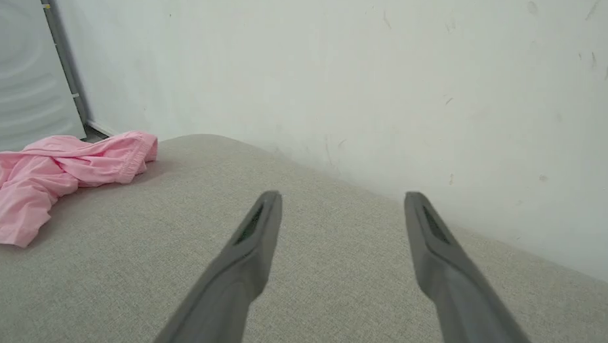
Can you estimate how far the surface at (339, 238) is from the surface at (103, 257), in cm? Roughly is fine. Return JSON.
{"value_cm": 24}
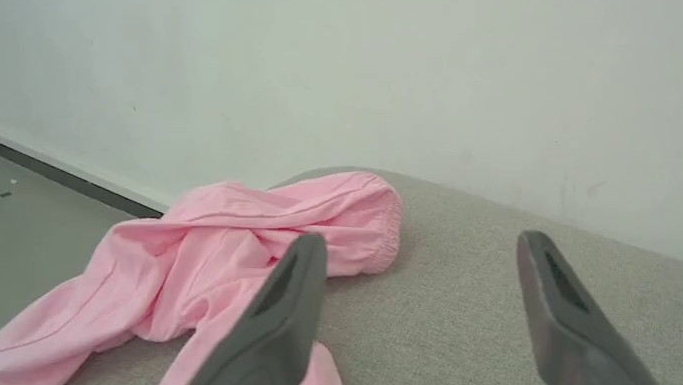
Can you estimate how far the surface at (429, 153) is from the surface at (59, 315), in cm? Roughly is fine. Return JSON.
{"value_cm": 50}
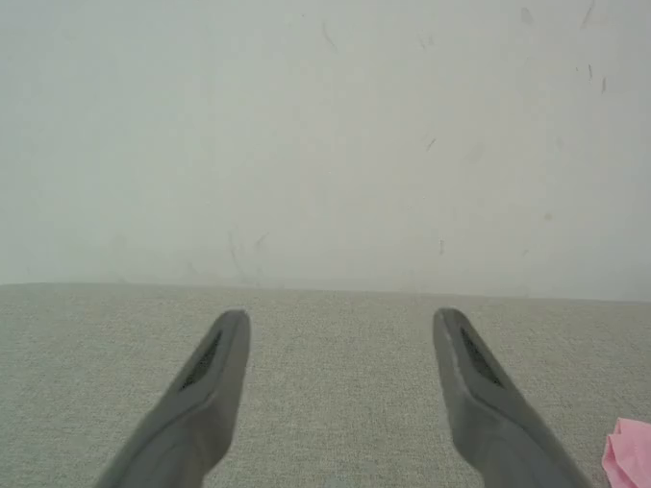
Can you estimate how far the surface at (646, 486) is from the surface at (564, 412), in cm? Roughly is fine. Return JSON.
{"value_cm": 6}
